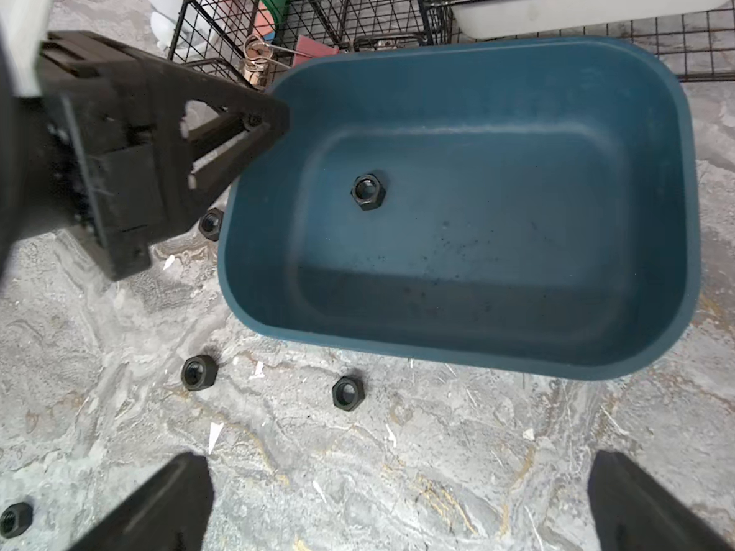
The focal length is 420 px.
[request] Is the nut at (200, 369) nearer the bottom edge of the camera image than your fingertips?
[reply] no
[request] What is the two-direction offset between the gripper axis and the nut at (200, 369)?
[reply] left by 14.7 cm and down by 12.5 cm
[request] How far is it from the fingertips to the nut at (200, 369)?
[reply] 25.3 cm
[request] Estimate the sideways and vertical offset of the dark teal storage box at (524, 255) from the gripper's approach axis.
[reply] right by 7.4 cm and down by 4.1 cm
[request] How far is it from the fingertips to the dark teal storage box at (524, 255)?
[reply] 19.1 cm
